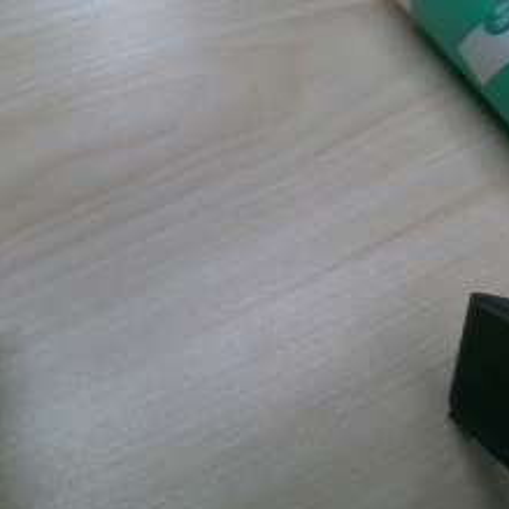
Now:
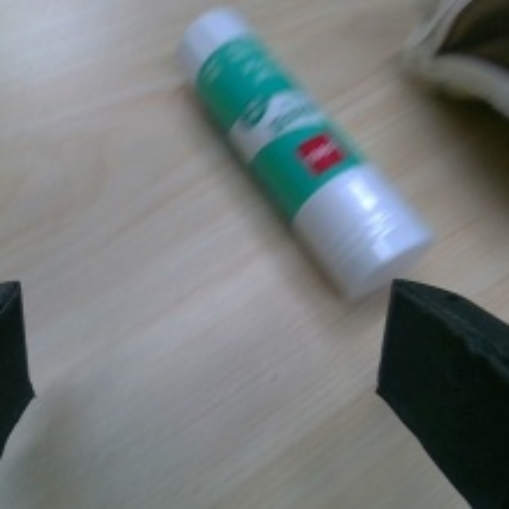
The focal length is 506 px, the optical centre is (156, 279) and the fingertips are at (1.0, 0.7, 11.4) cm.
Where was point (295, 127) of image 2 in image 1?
out of view
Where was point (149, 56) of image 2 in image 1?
out of view
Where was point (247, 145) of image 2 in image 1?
[489, 57]
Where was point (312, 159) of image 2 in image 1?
out of view
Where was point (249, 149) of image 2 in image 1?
[491, 63]
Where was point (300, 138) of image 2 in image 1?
out of view
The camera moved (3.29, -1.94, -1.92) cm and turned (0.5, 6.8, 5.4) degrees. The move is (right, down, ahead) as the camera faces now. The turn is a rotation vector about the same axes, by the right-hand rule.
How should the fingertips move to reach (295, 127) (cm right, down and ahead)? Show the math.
Same point in image 1: out of view, so can't triangulate
Depth by eye ≈ 13.5 cm
Right of the camera = (x - centre x) · depth / focal length = (295 - 156) · 13.5 / 506 = 3.7 cm
Down from the camera = (y - centre y) · depth / focal length = (127 - 279) · 13.5 / 506 = -4.1 cm
Offset = (right, down, depth) - fingertips = (3.7, -4.1, 13.5) - (1.0, 0.7, 11.4) = (2.7, -4.8, 2.1) cm
Between the fingers? no
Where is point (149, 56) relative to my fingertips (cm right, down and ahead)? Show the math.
Same point in image 1: out of view, so can't triangulate
Depth by eye ≈ 18.5 cm
Right of the camera = (x - centre x) · depth / focal length = (149 - 156) · 18.5 / 506 = -0.3 cm
Down from the camera = (y - centre y) · depth / focal length = (56 - 279) · 18.5 / 506 = -8.2 cm
Offset = (right, down, depth) - fingertips = (-0.3, -8.2, 18.5) - (1.0, 0.7, 11.4) = (-1.3, -8.9, 7.1) cm
Between the fingers? no
